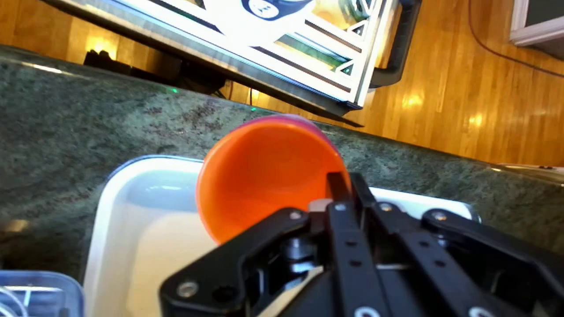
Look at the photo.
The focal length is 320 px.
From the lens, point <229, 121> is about forty-five centimetres away.
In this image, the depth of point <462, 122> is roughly one hundred seventy-seven centimetres.
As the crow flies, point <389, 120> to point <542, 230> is eighty-seven centimetres.
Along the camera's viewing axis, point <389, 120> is one hundred fifty-six centimetres out.
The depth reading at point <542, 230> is seventy-eight centimetres.
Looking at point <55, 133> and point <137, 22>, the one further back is point <137, 22>.
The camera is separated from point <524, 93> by one hundred ninety-seven centimetres.
